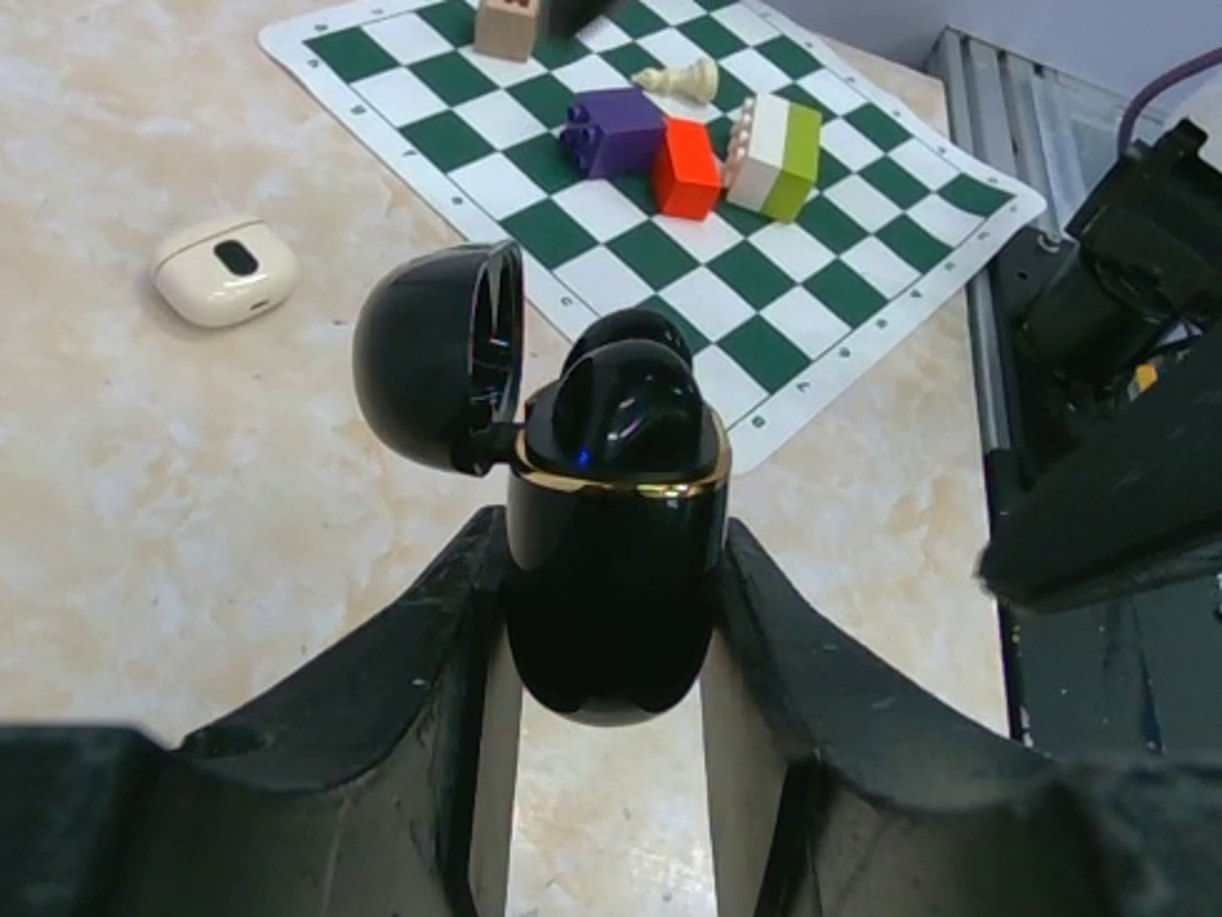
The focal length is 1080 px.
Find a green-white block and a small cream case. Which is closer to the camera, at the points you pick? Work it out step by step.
Green-white block: at (773, 156), depth: about 56.0 cm
Small cream case: at (223, 271), depth: about 41.9 cm
Comparison: 41.9 < 56.0
Closer to the camera: small cream case
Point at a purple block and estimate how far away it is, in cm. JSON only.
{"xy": [611, 131], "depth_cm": 53.4}
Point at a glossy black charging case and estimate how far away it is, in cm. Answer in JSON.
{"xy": [611, 618], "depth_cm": 10.4}
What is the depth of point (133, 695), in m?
0.336
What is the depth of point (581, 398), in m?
0.104
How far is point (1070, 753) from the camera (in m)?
0.425
